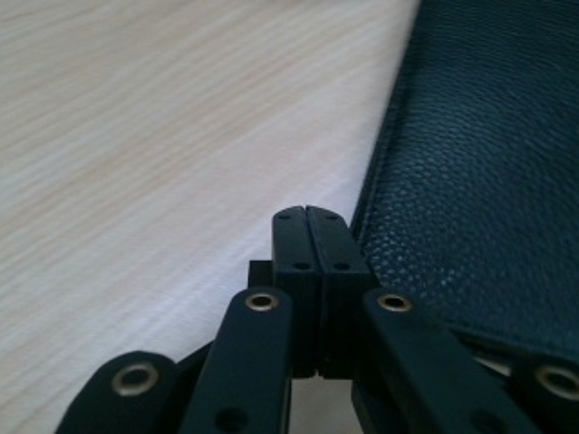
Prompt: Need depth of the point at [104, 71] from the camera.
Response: roughly 18.4 cm

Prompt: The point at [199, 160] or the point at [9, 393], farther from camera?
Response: the point at [199, 160]

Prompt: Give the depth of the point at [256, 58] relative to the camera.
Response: roughly 17.9 cm

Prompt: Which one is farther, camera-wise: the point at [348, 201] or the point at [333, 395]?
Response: the point at [348, 201]

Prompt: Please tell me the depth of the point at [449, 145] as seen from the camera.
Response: roughly 12.6 cm

